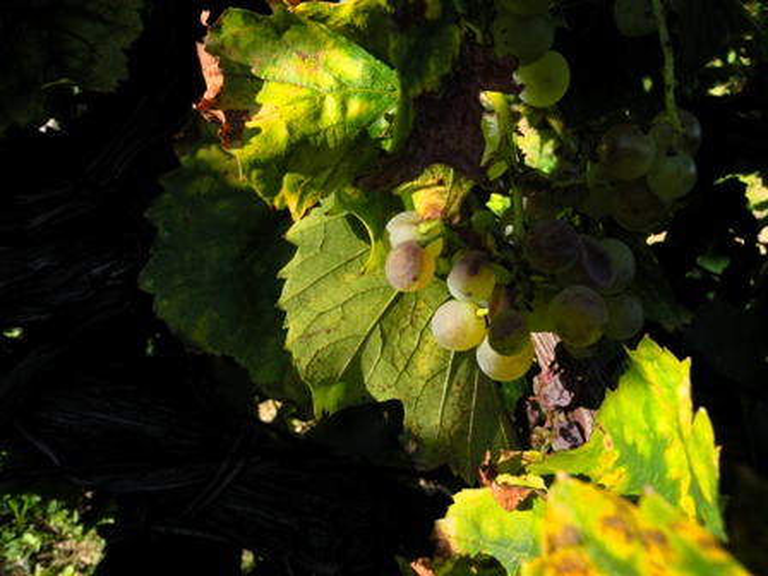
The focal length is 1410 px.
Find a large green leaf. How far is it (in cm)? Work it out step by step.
Location: (383, 347)
Endpoints: (287, 237), (482, 456)
Apparent size = √((482 − 287)² + (456 − 237)²) = 293 px
True size ≈ 8.8 cm
Distance from the camera = focal length × true size / apparent size = 1410 × 8.8 / 293 = 42.3 cm
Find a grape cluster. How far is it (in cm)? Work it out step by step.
Location: (525, 304)
Endpoints: (388, 276), (638, 300)
Apparent size = √((638 − 388)² + (300 − 276)²) = 251 px
True size ≈ 6.6 cm
Distance from the camera = focal length × true size / apparent size = 1410 × 6.6 / 251 = 37.1 cm
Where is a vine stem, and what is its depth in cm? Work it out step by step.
Location: (511, 162)
Endpoints: (499, 93), (518, 244)
Apparent size = √((518 − 499)² + (244 − 93)²) = 152 px
True size ≈ 3.9 cm
Distance from the camera = focal length × true size / apparent size = 1410 × 3.9 / 152 = 36.2 cm
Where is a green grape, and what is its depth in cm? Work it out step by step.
Location: (578, 316)
Endpoints: (568, 287), (588, 345)
Apparent size = √((588 − 568)² + (345 − 287)²) = 61 px
True size ≈ 1.6 cm
Distance from the camera = focal length × true size / apparent size = 1410 × 1.6 / 61 = 37.0 cm
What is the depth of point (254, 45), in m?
0.355
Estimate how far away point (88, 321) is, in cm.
49.8
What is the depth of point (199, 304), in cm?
45.6
